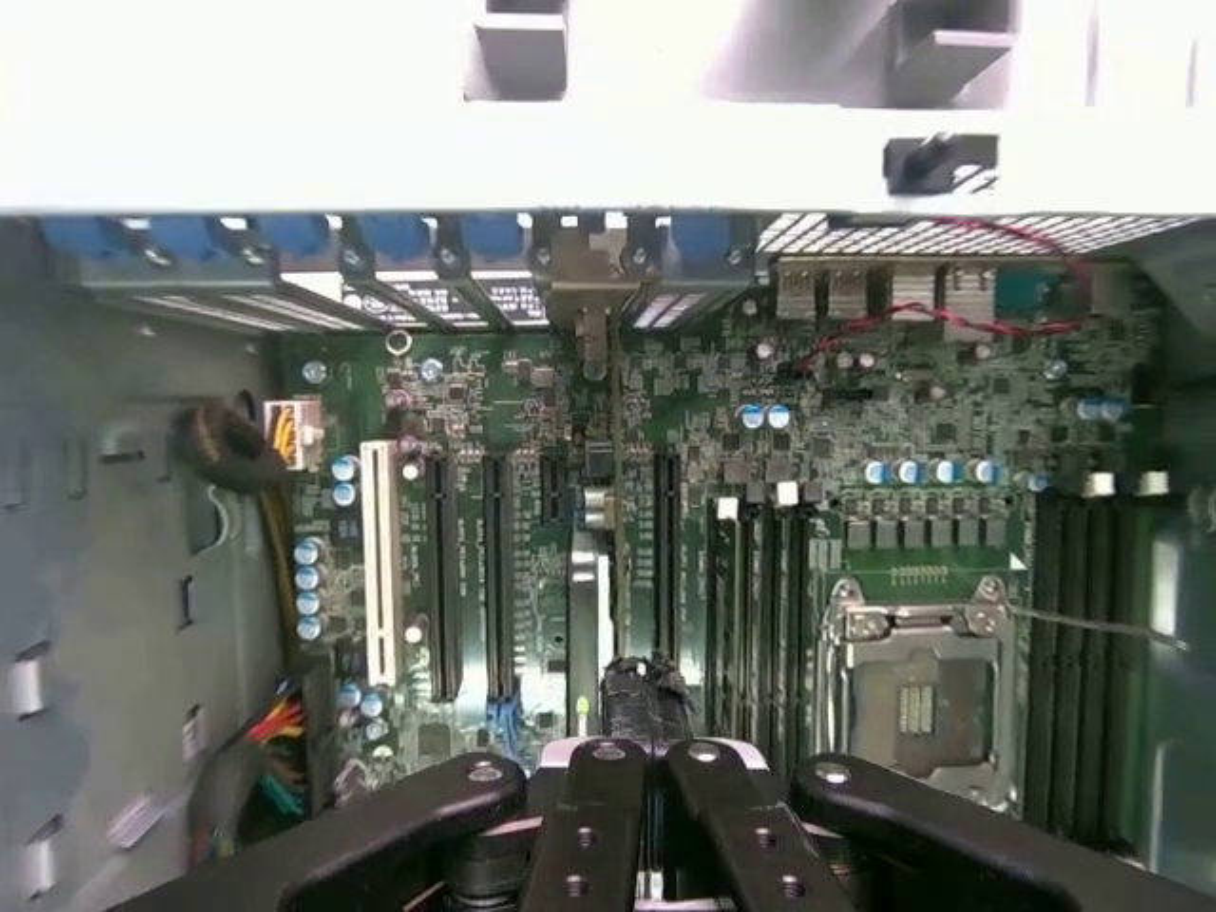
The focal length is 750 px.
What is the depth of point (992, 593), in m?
0.281
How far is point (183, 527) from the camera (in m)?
0.212
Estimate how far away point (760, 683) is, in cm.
27.9
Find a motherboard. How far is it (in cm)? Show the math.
Pixel: (783, 494)
Endpoints: (295, 527), (1034, 536)
Size in pixels = √((1034 − 295)² + (536 − 527)²) = 739 px
Real size ≈ 27.4 cm
Distance from the camera = focal length × real size ÷ size in pixels = 750 × 27.4 ÷ 739 = 27.8 cm
